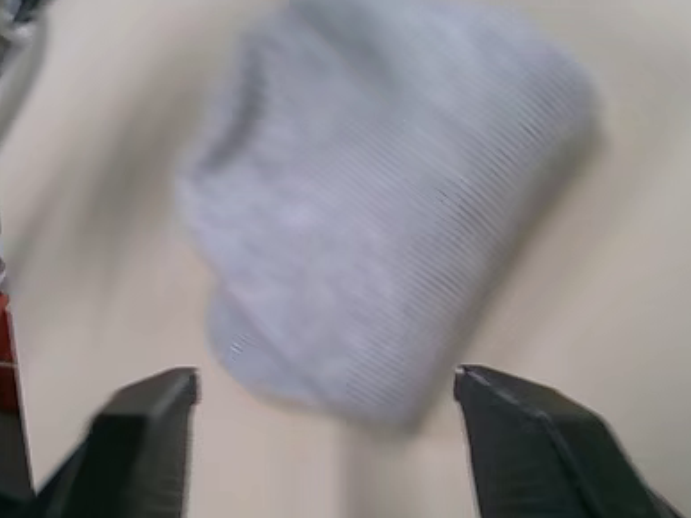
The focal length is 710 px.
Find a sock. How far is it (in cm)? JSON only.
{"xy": [388, 231], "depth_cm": 15.2}
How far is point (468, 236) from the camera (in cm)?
14.3
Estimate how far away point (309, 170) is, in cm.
17.4
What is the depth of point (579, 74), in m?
0.141
